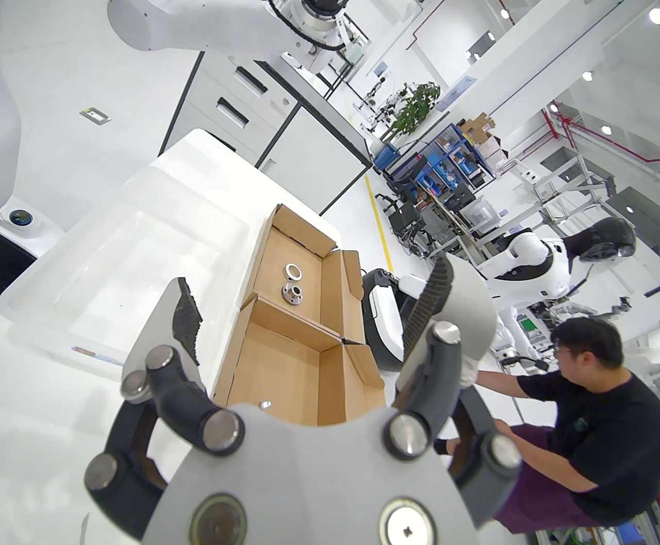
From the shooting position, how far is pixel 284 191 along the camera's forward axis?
85.7 cm

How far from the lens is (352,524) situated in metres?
0.044

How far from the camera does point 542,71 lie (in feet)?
12.468

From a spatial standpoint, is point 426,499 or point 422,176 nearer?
point 426,499

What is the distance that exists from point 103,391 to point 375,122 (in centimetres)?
694.5

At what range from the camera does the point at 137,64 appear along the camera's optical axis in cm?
202.7

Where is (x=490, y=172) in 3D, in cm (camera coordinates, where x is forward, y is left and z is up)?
(426.1, -304.3, 158.4)

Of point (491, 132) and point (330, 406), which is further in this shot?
point (491, 132)

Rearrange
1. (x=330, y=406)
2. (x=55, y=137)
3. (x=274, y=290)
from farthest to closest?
(x=55, y=137), (x=274, y=290), (x=330, y=406)

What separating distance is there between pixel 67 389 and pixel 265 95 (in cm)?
100.2

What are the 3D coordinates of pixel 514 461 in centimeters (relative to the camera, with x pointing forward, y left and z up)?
(5.7, -4.9, -5.0)

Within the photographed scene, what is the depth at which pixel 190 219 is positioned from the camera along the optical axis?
524 millimetres

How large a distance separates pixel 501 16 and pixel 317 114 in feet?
24.044

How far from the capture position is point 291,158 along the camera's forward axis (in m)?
1.060

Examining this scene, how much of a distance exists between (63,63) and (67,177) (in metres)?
1.151

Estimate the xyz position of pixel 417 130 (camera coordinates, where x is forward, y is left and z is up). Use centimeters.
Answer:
(473.7, -191.0, 253.7)

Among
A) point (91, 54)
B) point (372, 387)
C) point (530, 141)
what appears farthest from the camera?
point (530, 141)

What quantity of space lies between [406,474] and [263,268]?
557mm

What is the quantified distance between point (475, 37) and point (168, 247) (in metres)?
8.068

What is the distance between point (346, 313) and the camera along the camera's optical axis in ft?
2.023

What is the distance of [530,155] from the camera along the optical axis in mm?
5947

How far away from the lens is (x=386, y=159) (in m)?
5.330

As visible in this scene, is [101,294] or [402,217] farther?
[402,217]
